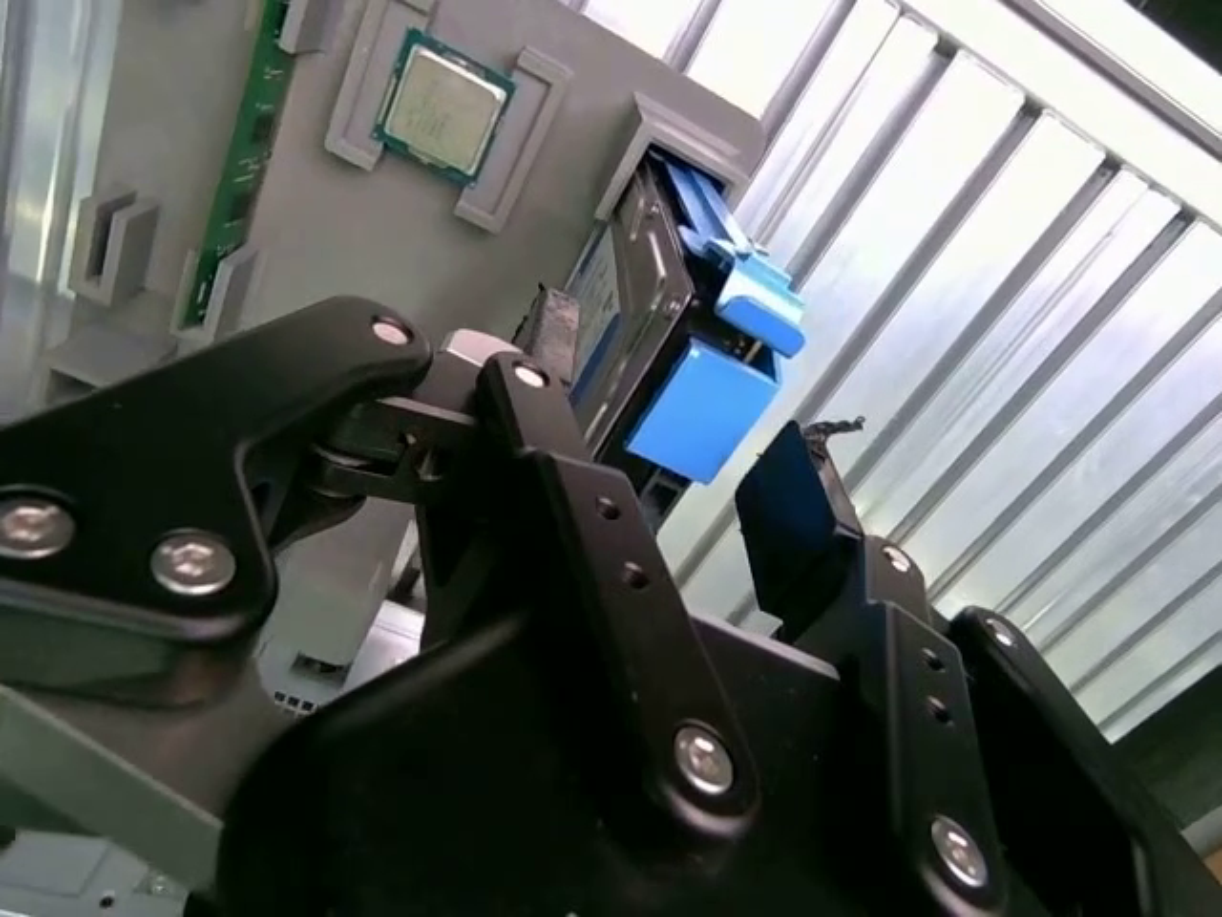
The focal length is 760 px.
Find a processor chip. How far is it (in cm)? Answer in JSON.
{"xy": [443, 109], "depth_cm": 24.5}
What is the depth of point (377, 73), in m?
0.242
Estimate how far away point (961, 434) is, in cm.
33.4
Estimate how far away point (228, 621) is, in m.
0.061
